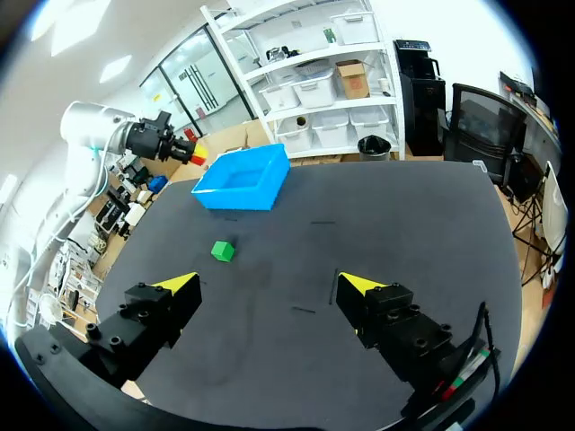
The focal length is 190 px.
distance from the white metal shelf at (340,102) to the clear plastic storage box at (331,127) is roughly 0.238 m
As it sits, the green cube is 0.026 m tall.
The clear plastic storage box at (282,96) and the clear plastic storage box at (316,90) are 0.319 m apart.
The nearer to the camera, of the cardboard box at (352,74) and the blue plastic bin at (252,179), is the blue plastic bin.
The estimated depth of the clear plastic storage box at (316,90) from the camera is 1.090 m.
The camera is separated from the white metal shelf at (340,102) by 1.134 m.
